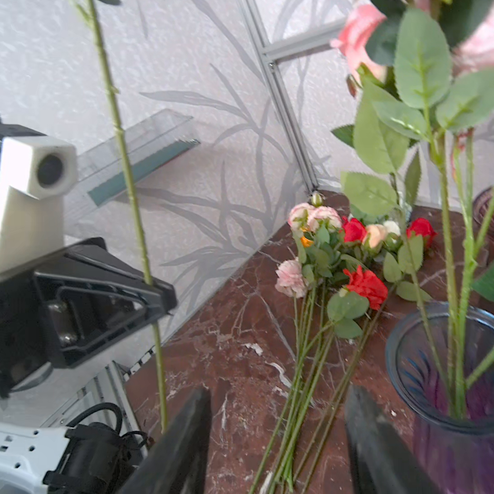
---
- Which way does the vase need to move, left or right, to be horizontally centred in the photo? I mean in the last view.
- Left.
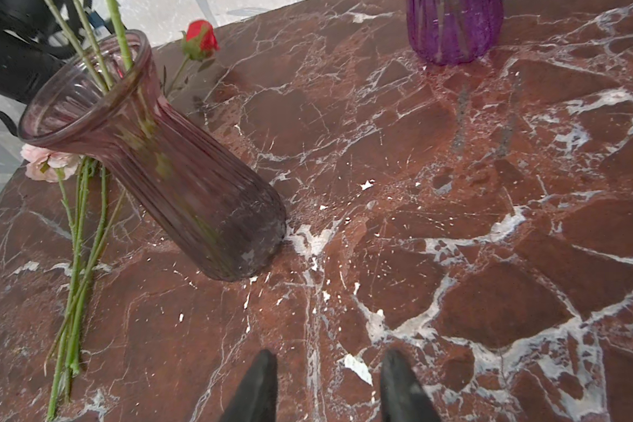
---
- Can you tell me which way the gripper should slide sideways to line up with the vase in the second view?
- Left.
